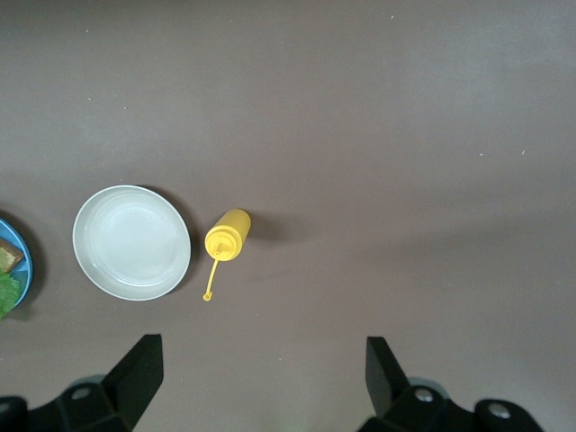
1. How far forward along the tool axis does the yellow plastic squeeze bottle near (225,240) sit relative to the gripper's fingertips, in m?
Roughly 0.273 metres.
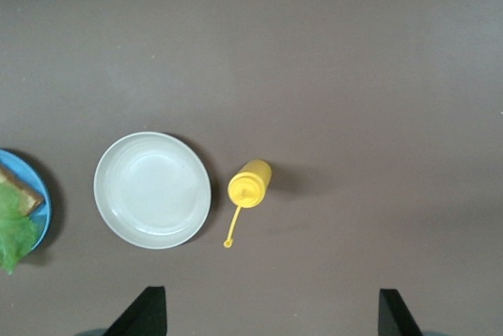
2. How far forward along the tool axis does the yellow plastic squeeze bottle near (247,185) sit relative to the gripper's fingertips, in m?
Roughly 0.300 metres.
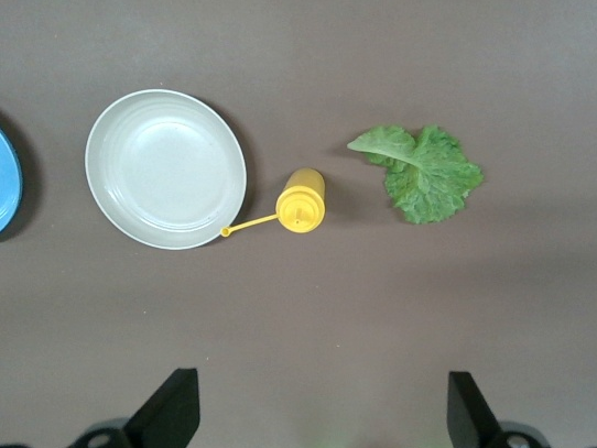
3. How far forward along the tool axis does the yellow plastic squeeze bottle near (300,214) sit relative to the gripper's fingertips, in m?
Roughly 0.254 metres.
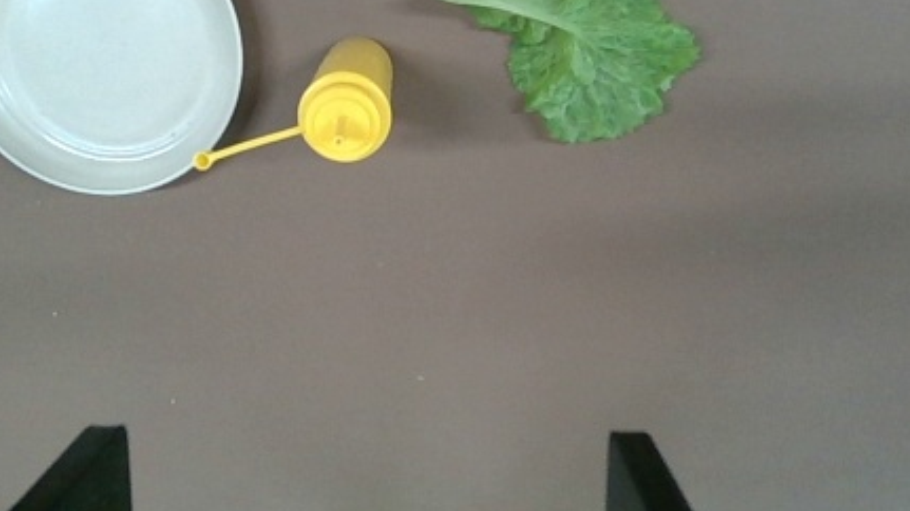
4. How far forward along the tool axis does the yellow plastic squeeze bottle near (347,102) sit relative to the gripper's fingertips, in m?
Roughly 0.252 metres.
